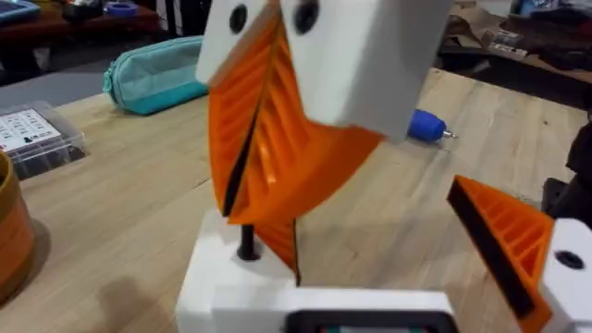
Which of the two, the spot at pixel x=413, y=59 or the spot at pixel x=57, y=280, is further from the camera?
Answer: spot at pixel x=57, y=280
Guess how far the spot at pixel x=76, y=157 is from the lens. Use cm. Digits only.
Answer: 44.7
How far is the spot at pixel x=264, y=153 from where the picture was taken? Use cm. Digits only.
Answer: 13.4
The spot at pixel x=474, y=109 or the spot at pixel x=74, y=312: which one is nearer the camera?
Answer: spot at pixel x=74, y=312
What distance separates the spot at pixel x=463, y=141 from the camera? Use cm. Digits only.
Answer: 59.3
